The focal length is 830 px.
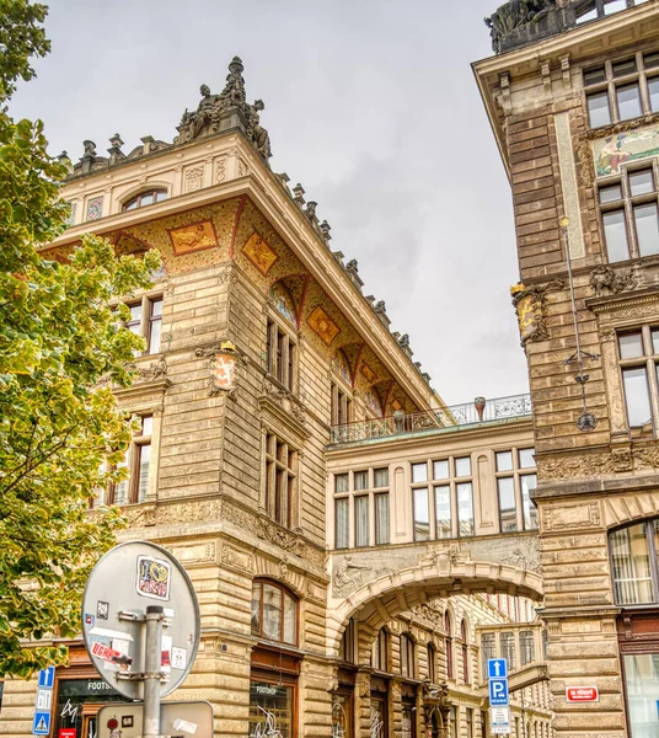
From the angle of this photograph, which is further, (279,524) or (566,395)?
(279,524)

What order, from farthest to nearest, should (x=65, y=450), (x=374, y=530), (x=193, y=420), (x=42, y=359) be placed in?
(x=374, y=530) → (x=193, y=420) → (x=65, y=450) → (x=42, y=359)

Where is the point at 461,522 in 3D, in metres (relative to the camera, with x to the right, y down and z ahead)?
(4.67, 5.41, 29.52)

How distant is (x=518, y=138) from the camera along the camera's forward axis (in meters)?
24.7

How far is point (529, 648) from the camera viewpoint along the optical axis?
58.0 metres

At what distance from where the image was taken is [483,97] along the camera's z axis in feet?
86.5

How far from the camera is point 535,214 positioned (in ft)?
77.2

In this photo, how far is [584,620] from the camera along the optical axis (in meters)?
19.2

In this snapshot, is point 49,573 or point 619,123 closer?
point 49,573

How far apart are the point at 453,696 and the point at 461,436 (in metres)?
22.1

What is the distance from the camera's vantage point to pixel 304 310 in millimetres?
32312

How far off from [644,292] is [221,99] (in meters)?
16.3

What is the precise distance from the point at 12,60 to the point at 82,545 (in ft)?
23.9

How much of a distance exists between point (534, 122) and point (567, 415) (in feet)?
30.1

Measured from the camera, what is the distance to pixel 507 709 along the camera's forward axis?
1781cm

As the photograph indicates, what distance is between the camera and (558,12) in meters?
25.2

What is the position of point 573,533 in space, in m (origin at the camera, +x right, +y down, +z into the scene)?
(5.82, 3.91, 19.91)

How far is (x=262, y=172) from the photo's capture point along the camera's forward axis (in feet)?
96.2

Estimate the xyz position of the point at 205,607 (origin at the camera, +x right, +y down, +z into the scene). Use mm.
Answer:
(-3422, 6589, 23125)

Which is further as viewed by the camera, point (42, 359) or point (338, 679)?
point (338, 679)

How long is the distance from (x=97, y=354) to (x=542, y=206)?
14886mm

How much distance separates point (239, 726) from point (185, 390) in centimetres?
990

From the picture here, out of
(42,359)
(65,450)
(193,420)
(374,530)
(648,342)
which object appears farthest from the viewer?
(374,530)
